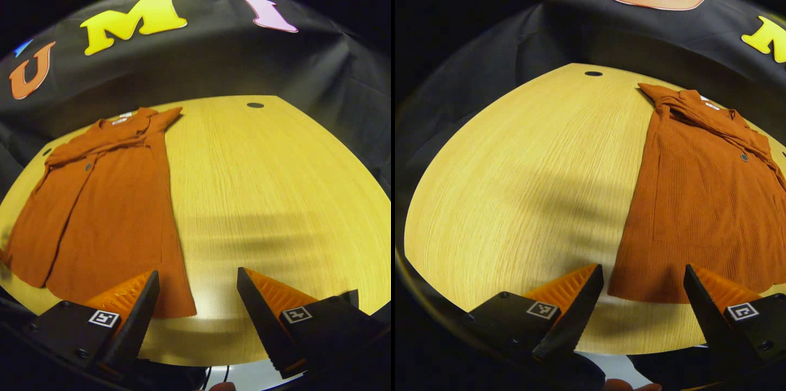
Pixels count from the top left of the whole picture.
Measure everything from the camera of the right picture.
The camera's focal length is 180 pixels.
### what depth is the point at (761, 92) at
A) 291 millimetres B) 544 millimetres
A) 291 millimetres

### Distance, the pale wood table at (519, 180) to the point at (622, 129)?
A) 89 millimetres B) 375 millimetres C) 183 millimetres
C) 183 millimetres

### For the point at (690, 153) and the pale wood table at (519, 180), which is farther from the camera?
A) the point at (690, 153) B) the pale wood table at (519, 180)
A) the point at (690, 153)

